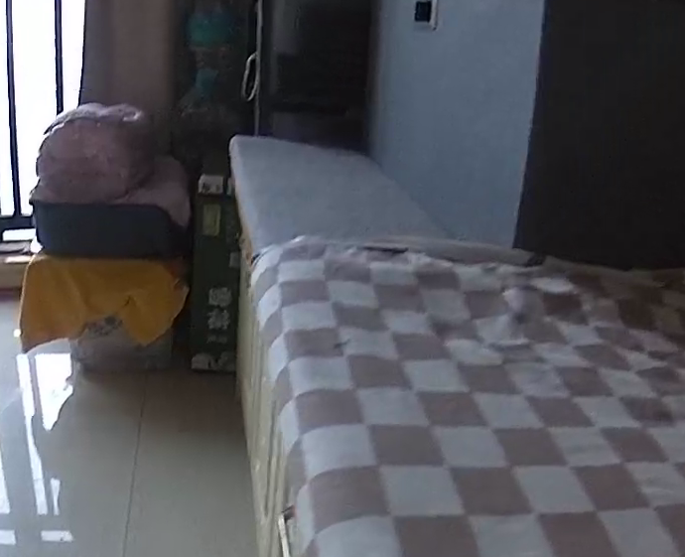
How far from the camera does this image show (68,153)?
1438mm

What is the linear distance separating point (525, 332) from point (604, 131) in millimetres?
236

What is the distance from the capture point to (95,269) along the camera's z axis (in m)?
1.465

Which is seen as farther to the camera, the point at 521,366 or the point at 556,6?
the point at 556,6

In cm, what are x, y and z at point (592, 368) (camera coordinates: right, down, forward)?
(18.8, 5.9, 53.0)

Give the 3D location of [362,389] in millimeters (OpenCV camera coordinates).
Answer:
(12, 67, 444)

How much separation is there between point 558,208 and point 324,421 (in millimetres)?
387

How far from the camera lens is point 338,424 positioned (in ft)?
1.329

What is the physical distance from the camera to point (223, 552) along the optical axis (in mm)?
1078

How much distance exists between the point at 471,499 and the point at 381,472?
48mm

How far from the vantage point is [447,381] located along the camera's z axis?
0.475 metres

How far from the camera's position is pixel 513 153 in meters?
0.702

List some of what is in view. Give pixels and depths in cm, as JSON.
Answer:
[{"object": "bed", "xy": [553, 448], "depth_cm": 41.4}]

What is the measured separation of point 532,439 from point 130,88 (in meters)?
1.636

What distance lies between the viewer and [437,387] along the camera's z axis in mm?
464

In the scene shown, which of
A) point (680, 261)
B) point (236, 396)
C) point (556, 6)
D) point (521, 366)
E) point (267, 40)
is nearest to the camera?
point (521, 366)

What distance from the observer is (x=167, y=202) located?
1.515 meters

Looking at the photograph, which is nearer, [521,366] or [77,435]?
[521,366]
